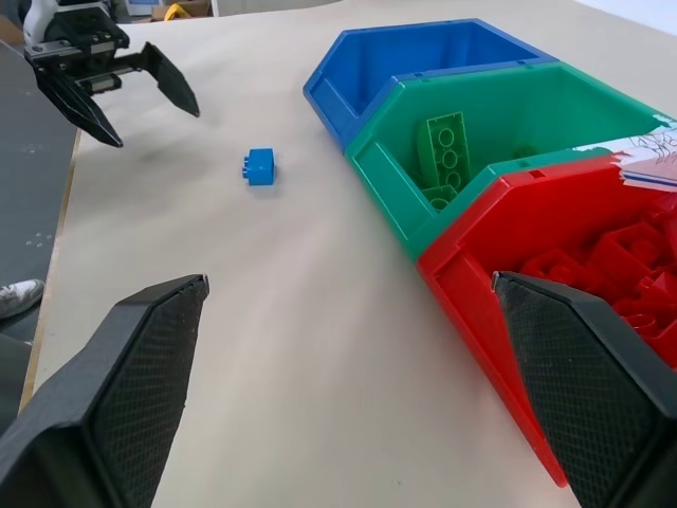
Q1. Report the depth value at the spot at pixel (256, 174). (Unit: cm)
A1. About 32.5 centimetres.

Q2. The spot at pixel (104, 331) and the spot at pixel (421, 175): which one is nearer to the camera?
A2. The spot at pixel (104, 331), I think.

Q3. How much depth separates the spot at pixel (189, 352) from the spot at pixel (296, 374)? (Unit: cm)
A3. 12.8 centimetres behind.

Q4. From where this photo was taken, how far away is the spot at pixel (110, 361)? (Unit: cm)
A4. That's 6.1 centimetres.

Q5. What's the straight distance from the spot at pixel (189, 352) over to the spot at pixel (110, 361)? (Unit: cm)
A5. Roughly 2.8 centimetres.

Q6. Quick one: depth of the spot at pixel (142, 295)? (Unit: cm)
A6. 7.9 centimetres, roughly.

Q7. Find the real distance, not the image one, between the spot at pixel (142, 295) and the spot at pixel (256, 174). (Unit: cm)
A7. They're about 25.6 centimetres apart.

